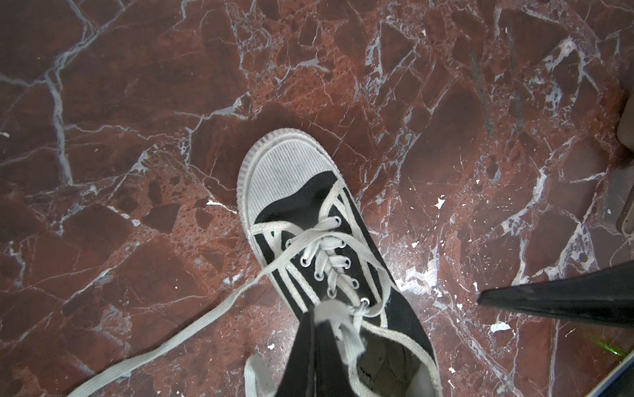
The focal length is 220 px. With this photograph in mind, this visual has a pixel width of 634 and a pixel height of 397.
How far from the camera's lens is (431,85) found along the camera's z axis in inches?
9.21

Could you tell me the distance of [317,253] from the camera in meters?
0.171

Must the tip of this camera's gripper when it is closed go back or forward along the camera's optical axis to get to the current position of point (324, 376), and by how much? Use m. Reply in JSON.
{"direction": "back", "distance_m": 0.032}

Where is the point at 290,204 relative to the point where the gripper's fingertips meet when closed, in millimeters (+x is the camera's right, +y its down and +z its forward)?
(-19, -45, 84)

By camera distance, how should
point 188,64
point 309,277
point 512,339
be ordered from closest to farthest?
point 309,277, point 188,64, point 512,339

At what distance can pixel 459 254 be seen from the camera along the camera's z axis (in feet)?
0.808

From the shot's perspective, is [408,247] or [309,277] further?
[408,247]

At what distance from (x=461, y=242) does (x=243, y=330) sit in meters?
0.242

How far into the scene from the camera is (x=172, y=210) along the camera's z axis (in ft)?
0.638

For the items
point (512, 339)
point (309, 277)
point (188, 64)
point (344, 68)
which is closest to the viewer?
point (309, 277)

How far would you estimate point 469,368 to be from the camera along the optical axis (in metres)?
0.253

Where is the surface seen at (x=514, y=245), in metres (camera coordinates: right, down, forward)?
(0.231, 0.052, 0.259)

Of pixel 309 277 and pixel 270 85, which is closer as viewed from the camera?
pixel 309 277

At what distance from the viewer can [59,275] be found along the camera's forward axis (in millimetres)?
181

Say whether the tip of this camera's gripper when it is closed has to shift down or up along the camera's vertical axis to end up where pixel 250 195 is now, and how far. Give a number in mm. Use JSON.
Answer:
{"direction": "up", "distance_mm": 53}

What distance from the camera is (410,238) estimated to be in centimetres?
23.5

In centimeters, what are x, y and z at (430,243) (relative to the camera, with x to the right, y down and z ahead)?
(12.3, 4.6, 24.0)

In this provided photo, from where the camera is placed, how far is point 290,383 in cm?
6.0

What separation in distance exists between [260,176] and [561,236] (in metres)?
0.361

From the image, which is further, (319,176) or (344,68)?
(344,68)

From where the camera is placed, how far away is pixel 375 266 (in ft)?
0.569

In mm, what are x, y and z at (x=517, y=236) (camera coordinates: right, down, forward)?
(236, 42, 259)

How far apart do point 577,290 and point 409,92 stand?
0.197m

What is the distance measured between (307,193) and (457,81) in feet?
0.671

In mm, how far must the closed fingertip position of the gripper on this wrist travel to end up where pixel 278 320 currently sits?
138

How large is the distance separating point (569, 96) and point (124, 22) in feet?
1.543

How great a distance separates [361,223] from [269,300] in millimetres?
112
